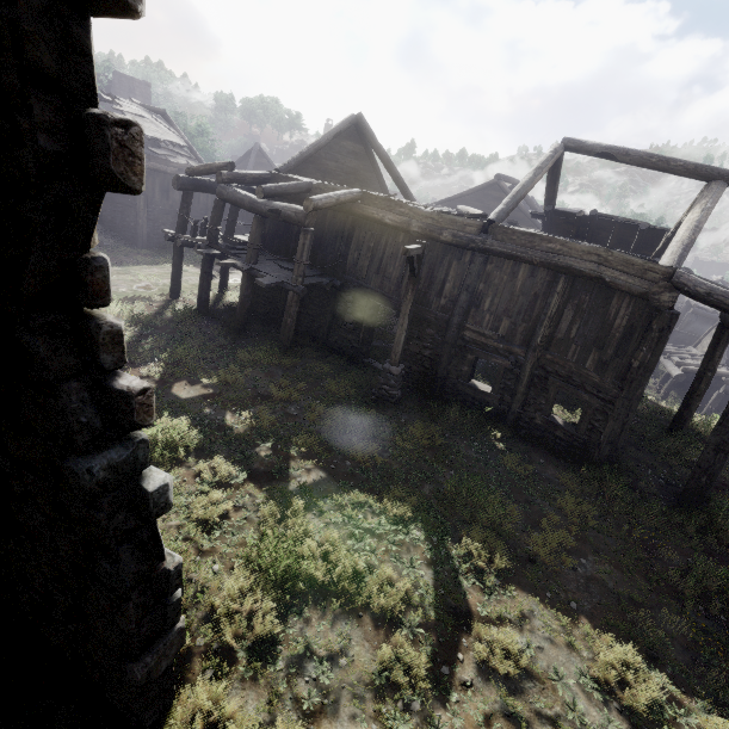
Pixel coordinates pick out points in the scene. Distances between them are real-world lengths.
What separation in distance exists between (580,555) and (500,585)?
7.02 feet

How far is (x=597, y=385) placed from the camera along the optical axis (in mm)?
10110

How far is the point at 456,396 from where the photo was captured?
12.4 m

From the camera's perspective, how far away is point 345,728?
4.44 metres

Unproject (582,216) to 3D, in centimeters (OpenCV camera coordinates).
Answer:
(877, -597, 1539)

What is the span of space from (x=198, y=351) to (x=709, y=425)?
57.6 ft

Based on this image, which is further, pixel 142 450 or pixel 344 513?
pixel 344 513

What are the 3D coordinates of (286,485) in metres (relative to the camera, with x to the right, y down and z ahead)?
(-1.59, 2.45, 7.81)

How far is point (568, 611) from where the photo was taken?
20.9 ft

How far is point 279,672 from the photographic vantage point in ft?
15.6

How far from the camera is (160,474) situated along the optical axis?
3.09 meters

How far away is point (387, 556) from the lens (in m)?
6.69

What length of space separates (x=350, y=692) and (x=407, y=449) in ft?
17.7

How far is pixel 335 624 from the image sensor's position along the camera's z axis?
549 centimetres

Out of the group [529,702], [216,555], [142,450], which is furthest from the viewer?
[216,555]

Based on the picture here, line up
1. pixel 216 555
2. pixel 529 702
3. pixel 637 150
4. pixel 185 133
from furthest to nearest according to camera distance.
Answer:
pixel 185 133 > pixel 637 150 > pixel 216 555 > pixel 529 702

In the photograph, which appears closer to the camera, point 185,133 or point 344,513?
point 344,513

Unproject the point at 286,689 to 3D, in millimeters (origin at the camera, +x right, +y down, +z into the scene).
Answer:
(-938, 3907, 4638)

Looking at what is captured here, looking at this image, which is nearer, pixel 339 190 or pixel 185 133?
pixel 339 190

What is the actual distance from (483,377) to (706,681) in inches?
391

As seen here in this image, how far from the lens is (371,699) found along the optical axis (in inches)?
187

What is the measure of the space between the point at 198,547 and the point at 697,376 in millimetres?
15150

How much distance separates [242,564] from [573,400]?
12804mm
